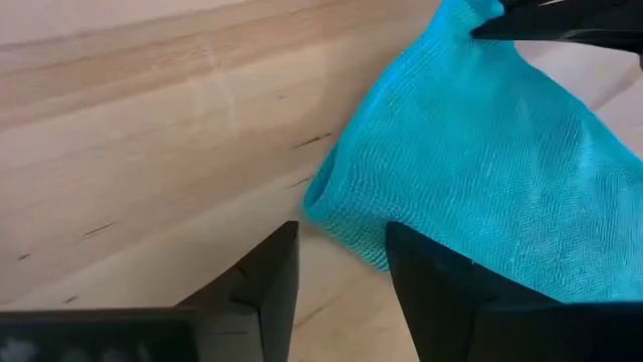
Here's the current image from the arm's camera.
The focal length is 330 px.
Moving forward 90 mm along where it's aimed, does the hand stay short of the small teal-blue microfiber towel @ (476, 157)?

no

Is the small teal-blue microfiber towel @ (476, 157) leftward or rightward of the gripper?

Right, as far as I can tell.

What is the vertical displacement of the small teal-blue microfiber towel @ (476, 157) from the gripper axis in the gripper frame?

Should be 16 mm up.

